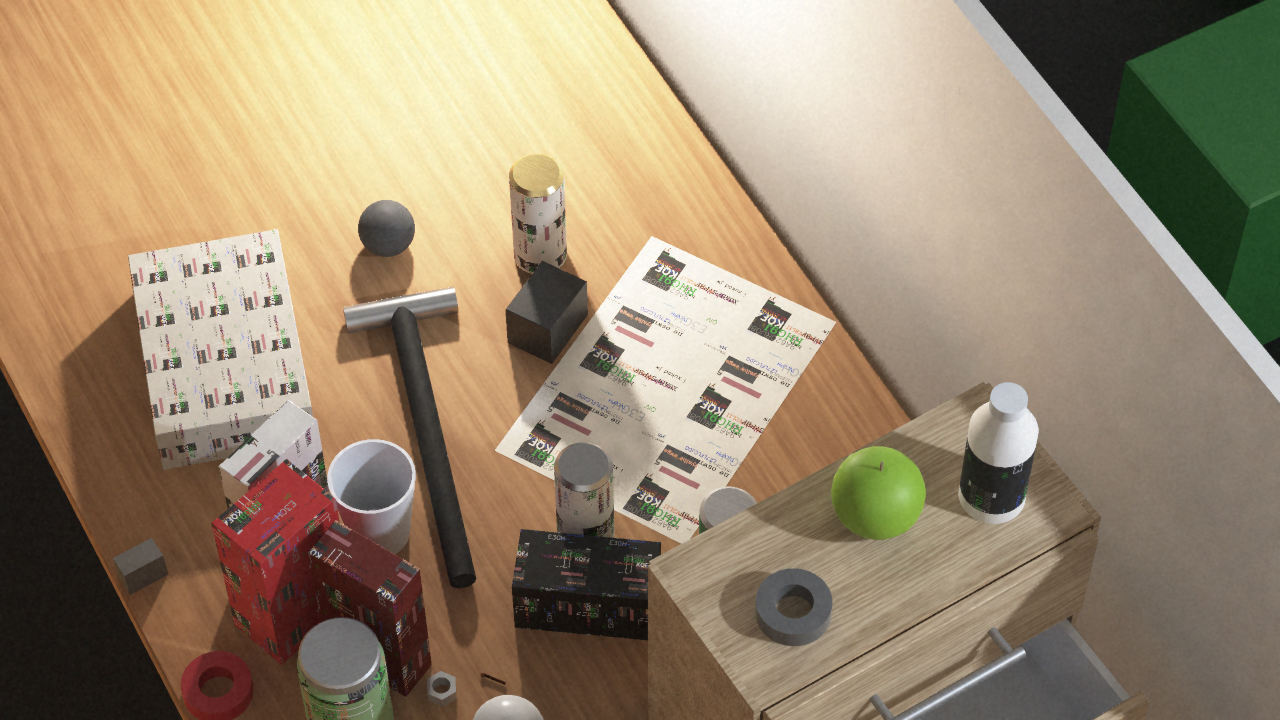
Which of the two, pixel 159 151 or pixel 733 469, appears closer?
pixel 733 469

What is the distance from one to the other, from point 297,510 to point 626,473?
1.210ft

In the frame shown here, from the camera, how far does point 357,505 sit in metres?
2.773

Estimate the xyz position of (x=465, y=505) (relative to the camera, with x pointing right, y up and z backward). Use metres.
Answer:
(-0.164, -0.137, -2.796)

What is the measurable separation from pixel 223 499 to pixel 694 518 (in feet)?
1.457

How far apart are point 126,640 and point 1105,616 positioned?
4.325 ft

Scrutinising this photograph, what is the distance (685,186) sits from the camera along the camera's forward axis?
301.4 cm

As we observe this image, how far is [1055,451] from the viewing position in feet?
9.114

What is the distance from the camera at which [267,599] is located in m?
2.602

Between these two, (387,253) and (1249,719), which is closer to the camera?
(1249,719)

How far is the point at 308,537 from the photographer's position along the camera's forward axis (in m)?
2.593

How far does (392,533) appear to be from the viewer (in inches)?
107.26

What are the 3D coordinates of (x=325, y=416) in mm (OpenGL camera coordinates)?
(-302, -54, -2854)

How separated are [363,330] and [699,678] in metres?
0.616

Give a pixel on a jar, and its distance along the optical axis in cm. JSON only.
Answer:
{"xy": [343, 672], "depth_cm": 253.7}

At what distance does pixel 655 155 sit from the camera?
3037 mm

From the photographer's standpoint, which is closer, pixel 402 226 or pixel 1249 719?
pixel 1249 719

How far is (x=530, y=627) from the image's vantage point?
2.716 meters
